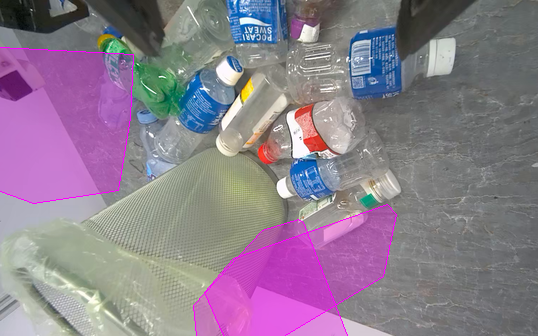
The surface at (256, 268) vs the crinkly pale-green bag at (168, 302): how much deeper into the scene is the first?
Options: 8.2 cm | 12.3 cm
12.3 cm

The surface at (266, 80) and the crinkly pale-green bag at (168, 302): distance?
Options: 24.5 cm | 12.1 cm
24.5 cm

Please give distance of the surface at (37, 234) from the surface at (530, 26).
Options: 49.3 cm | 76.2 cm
49.3 cm

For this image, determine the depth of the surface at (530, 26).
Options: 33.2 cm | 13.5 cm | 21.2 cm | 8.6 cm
21.2 cm

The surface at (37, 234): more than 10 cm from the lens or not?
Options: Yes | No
Yes

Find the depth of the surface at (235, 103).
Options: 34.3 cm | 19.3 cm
34.3 cm

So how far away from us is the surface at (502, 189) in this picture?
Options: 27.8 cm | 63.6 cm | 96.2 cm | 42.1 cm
27.8 cm

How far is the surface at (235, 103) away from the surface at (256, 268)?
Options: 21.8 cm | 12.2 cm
21.8 cm

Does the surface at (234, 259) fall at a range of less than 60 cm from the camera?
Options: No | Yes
Yes

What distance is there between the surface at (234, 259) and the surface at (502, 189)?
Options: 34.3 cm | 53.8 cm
34.3 cm

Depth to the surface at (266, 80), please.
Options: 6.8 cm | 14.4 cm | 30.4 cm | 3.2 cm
30.4 cm

